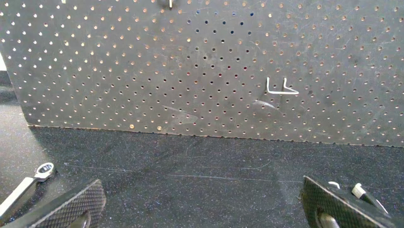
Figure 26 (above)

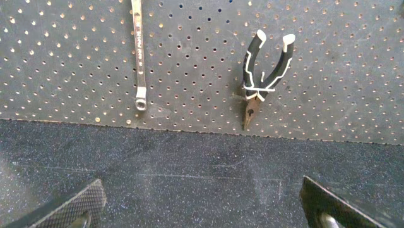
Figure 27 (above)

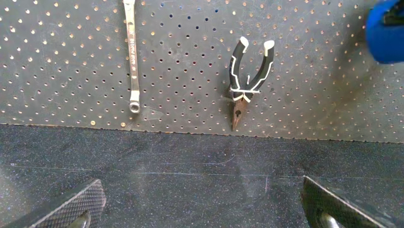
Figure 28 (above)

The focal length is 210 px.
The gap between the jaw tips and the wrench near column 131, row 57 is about 262 mm.
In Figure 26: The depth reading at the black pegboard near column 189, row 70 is 328 mm.
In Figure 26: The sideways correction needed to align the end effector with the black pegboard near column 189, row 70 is 28 mm to the left.
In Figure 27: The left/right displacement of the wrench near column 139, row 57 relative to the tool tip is 97 mm to the left.
